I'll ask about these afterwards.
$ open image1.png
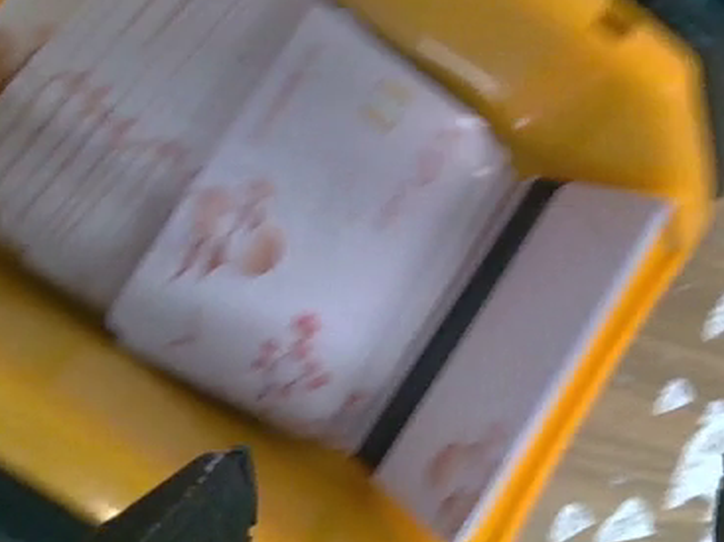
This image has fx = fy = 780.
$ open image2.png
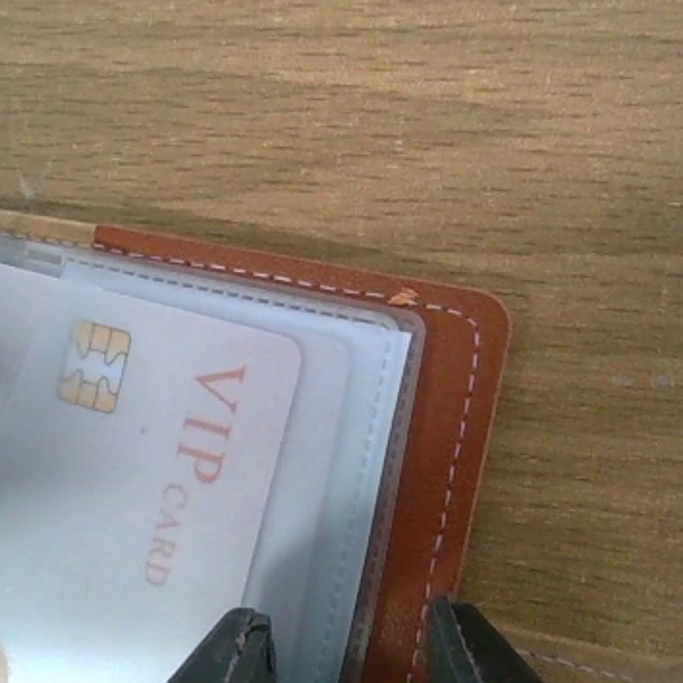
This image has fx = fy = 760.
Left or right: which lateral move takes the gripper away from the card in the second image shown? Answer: right
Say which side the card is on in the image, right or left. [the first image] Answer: right
